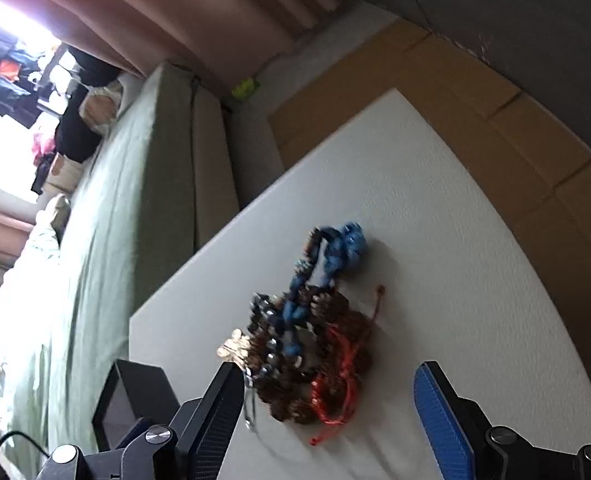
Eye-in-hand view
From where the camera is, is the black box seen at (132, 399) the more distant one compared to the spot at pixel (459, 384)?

yes

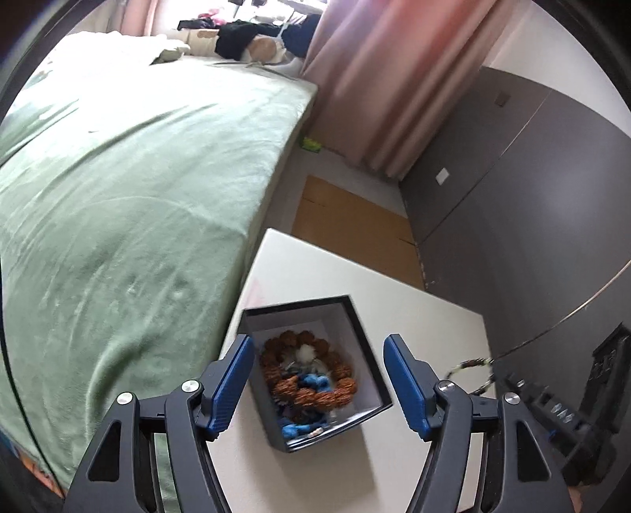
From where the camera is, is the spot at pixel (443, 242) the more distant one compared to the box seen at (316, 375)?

yes

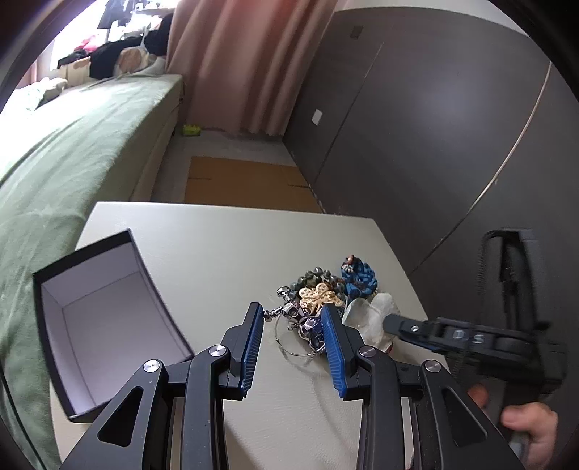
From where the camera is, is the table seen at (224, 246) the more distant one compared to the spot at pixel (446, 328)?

yes

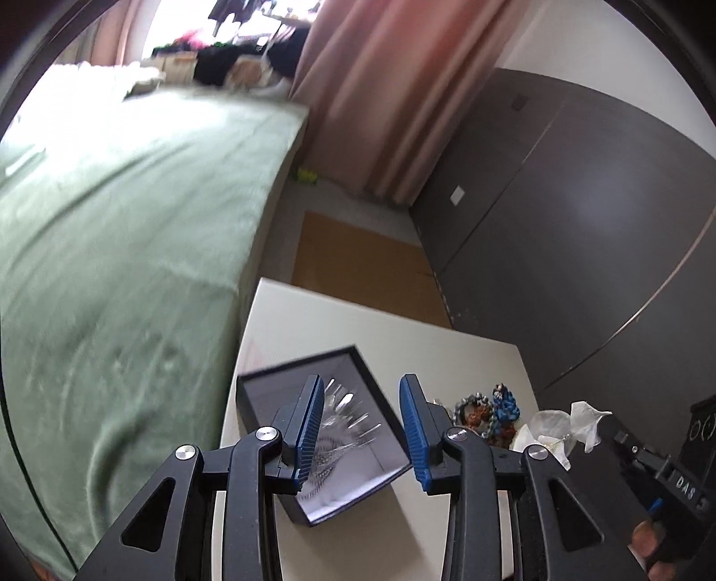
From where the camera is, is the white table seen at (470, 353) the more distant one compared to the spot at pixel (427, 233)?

no

